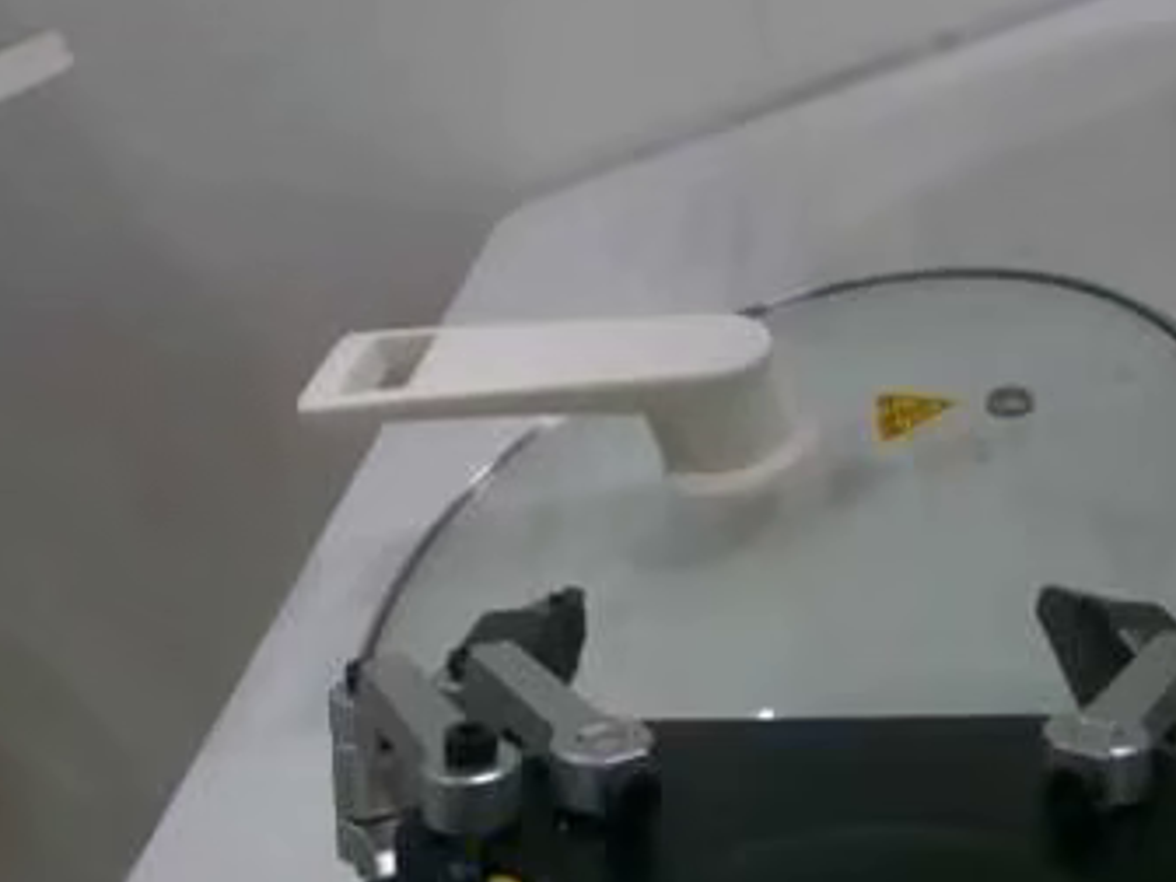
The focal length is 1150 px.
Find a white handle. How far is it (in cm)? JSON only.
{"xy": [554, 372], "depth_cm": 33.9}
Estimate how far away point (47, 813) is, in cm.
109.3
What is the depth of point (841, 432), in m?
0.400
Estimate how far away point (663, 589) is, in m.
0.362
